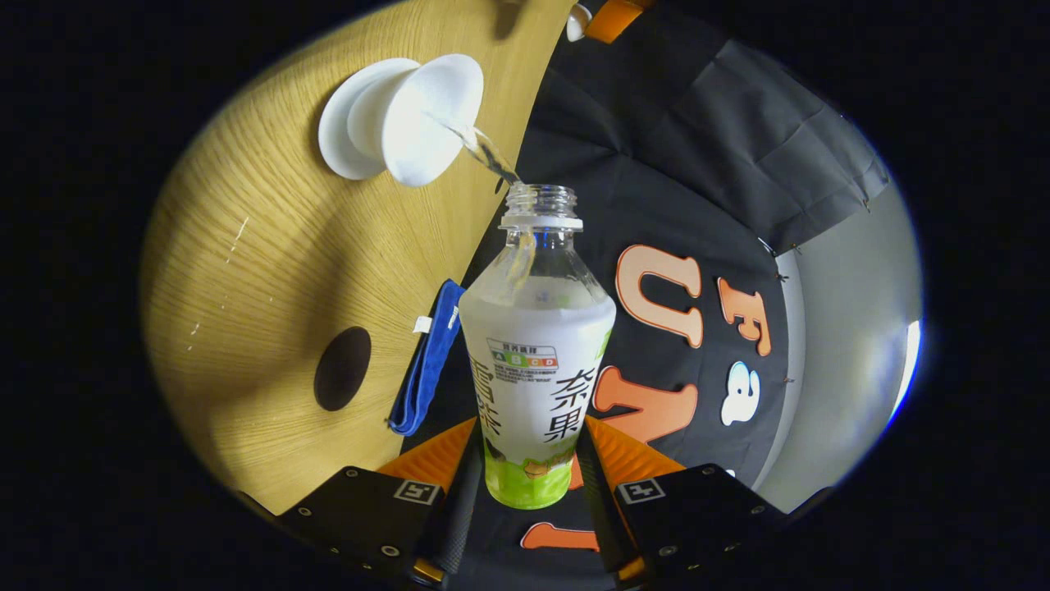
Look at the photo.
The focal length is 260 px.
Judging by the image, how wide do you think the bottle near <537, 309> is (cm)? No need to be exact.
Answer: ~5 centimeters
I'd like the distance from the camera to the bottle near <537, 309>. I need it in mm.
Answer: ~75 millimeters
